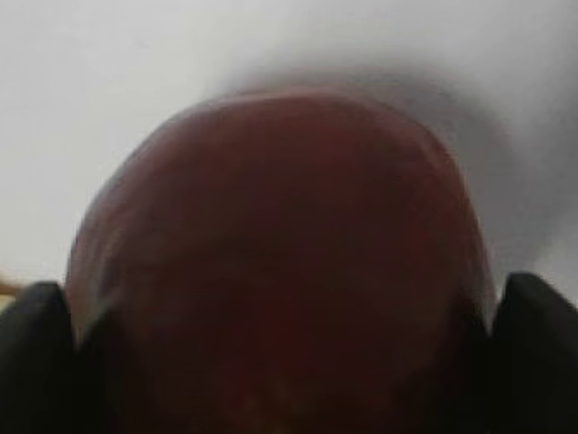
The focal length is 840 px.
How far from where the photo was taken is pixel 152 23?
159 mm

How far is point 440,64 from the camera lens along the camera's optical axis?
154 mm

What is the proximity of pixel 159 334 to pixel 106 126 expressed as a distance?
7.8 centimetres

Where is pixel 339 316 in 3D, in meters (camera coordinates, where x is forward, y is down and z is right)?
(0.104, 0.012, 0.006)

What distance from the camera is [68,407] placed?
0.367 ft

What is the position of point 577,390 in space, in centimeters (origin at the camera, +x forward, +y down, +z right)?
(9.3, 1.9, 3.1)

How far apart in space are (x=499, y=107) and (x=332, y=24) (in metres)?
0.035

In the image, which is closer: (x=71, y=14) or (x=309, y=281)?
(x=309, y=281)

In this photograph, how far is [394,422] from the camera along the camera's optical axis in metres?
0.104

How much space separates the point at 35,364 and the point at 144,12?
81 millimetres

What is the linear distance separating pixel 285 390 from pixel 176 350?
0.047ft

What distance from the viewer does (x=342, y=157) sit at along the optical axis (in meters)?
0.119

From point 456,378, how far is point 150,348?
3.9 centimetres

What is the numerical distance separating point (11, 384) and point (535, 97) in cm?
10.6

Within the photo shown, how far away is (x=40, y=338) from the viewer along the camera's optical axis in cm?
10.1

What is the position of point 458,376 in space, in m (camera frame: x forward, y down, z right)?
(0.112, 0.021, 0.022)

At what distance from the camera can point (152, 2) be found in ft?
0.513

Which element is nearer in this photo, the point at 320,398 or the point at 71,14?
the point at 320,398

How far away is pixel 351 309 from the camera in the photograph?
10.5 centimetres

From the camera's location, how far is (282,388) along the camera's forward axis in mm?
100
